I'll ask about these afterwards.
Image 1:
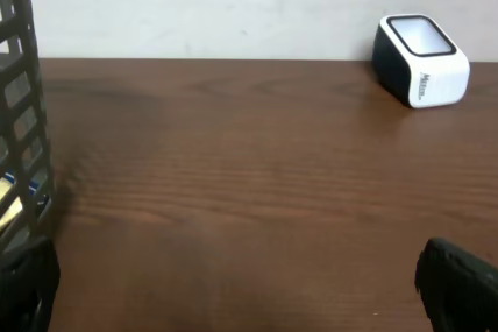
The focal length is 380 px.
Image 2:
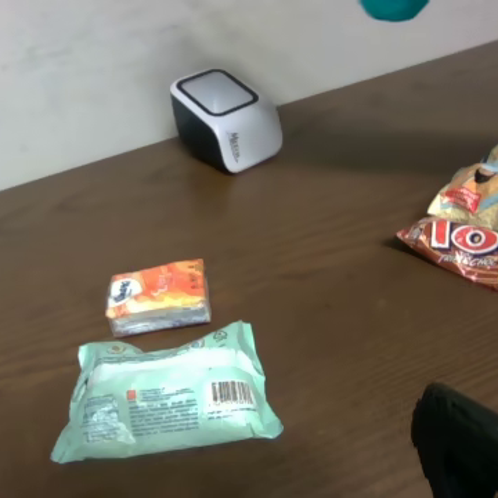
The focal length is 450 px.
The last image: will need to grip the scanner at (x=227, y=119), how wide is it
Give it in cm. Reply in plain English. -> 12.5 cm or so.
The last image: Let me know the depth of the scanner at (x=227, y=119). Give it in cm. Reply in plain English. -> The scanner at (x=227, y=119) sits about 49.0 cm away.
